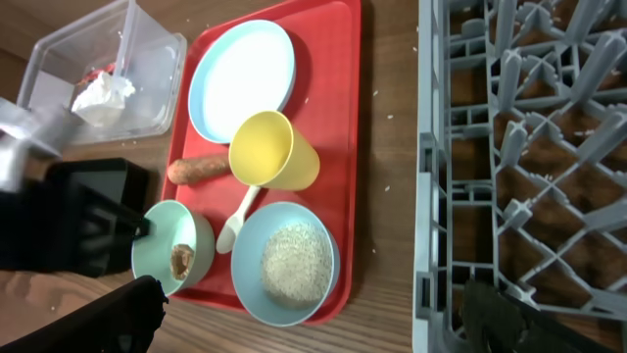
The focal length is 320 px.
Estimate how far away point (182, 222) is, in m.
0.437
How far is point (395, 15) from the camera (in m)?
0.372
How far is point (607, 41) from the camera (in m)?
0.194
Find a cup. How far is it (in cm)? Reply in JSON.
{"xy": [272, 156], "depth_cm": 35.7}
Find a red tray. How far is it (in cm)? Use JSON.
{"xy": [320, 23], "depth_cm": 41.9}
